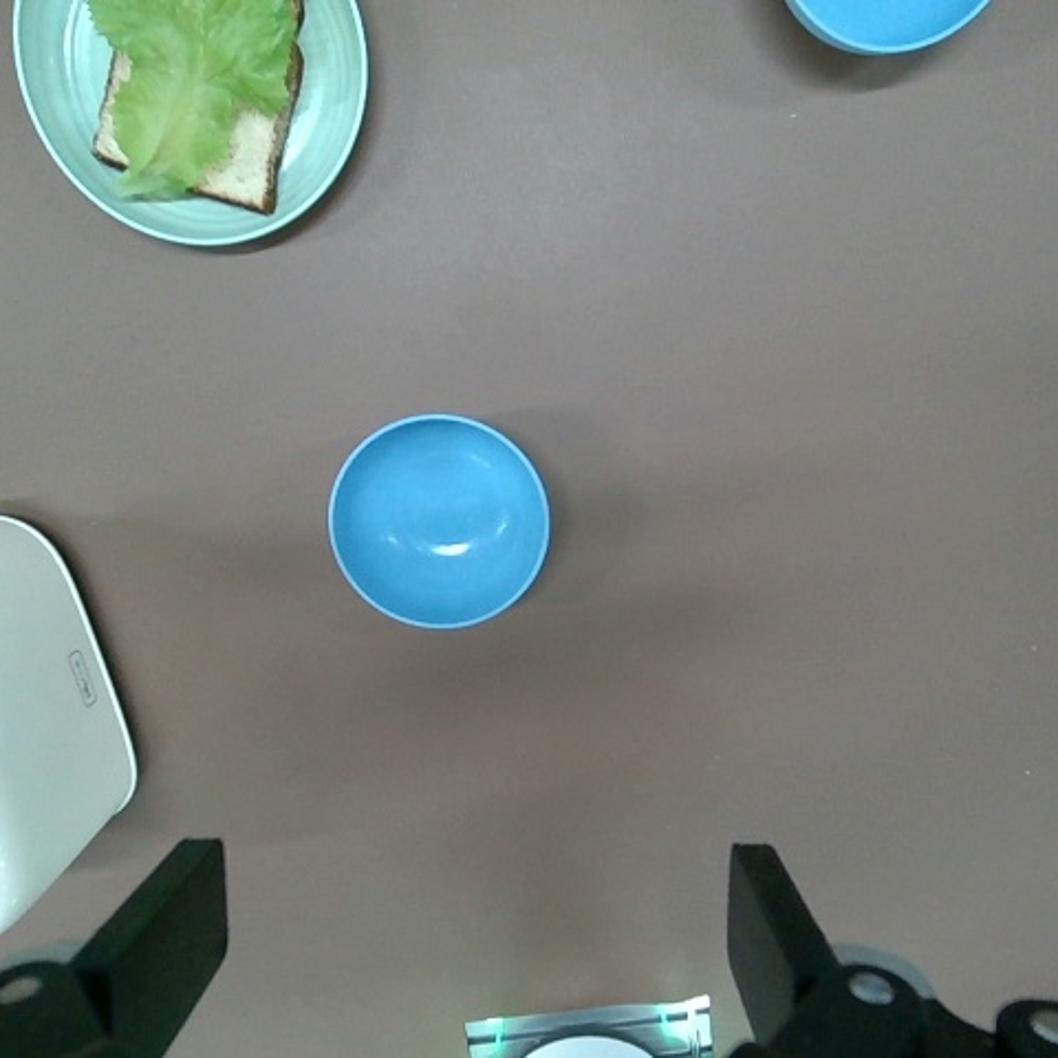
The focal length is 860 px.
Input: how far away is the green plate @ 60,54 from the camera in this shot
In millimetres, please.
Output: Around 492 millimetres
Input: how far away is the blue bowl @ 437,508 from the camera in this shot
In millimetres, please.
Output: Around 561 millimetres
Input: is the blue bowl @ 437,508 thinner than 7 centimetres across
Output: No
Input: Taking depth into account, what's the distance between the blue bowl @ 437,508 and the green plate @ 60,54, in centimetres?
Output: Around 34.3 centimetres
